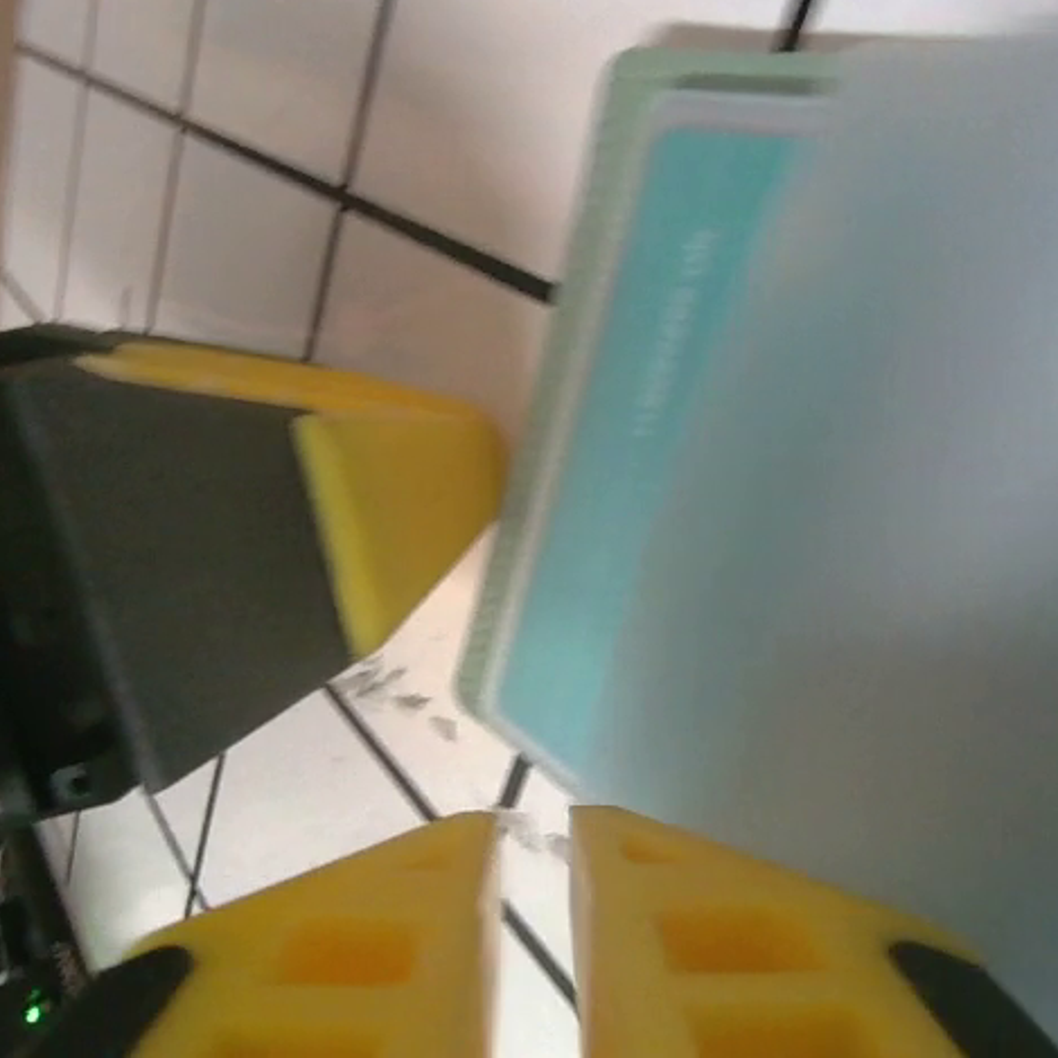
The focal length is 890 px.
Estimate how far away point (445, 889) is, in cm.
7.2
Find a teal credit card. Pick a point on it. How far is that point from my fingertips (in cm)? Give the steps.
Where the fingertips would meet: at (537, 855), depth ≈ 9.3 cm
Teal credit card: at (711, 179), depth ≈ 12.1 cm
Forward = object depth - fingertip depth = 12.1 - 9.3 = 2.8 cm
Right of the fingertips ≈ 2.4 cm
Down from the fingertips ≈ -8.2 cm
Straight-line distance = √(forward² + right² + down²) = √(2.8² + 2.4² + (-8.2)²) = 9.0 cm
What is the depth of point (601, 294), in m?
0.137
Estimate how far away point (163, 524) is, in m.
0.113
